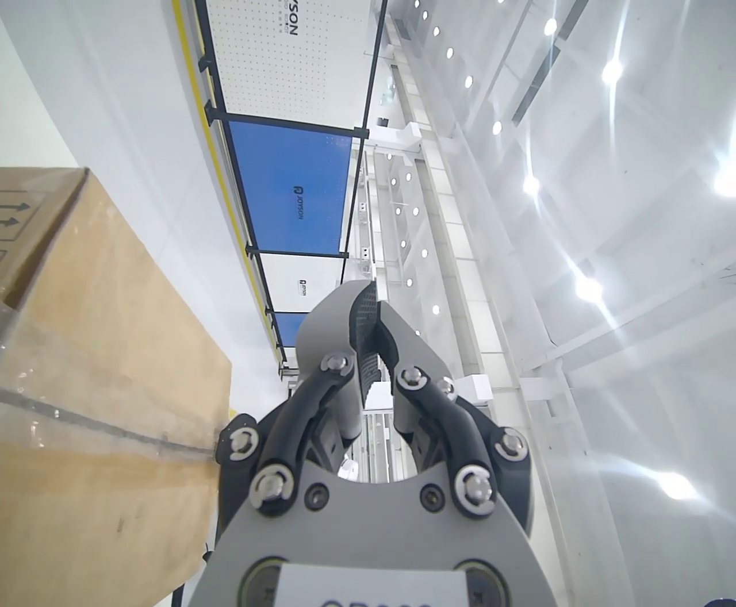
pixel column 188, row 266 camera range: 1.8 meters
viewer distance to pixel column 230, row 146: 2.1 meters
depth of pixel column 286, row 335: 4.8 meters
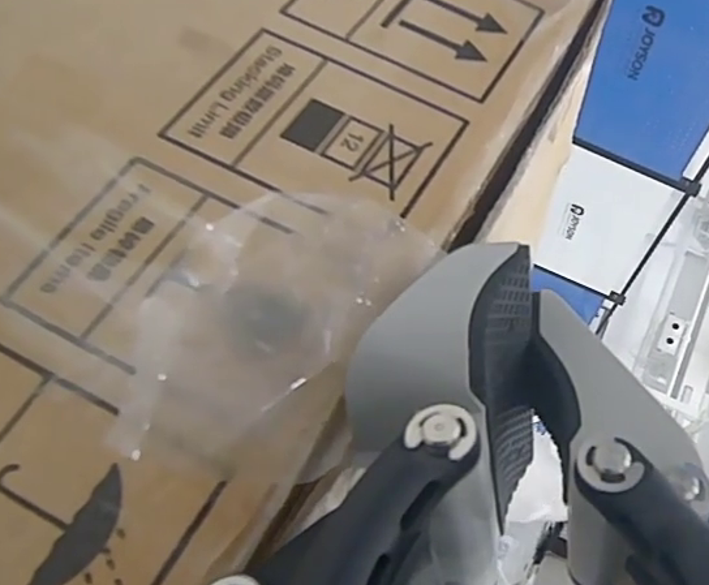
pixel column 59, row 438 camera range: 0.1 meters
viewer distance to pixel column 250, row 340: 0.1 meters
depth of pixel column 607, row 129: 2.8 meters
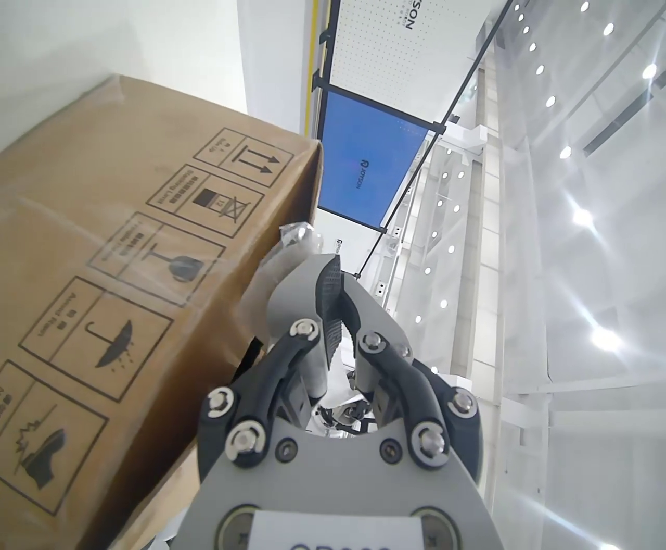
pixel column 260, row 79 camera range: 1.3 meters
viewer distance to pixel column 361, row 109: 2.1 meters
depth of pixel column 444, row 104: 1.8 meters
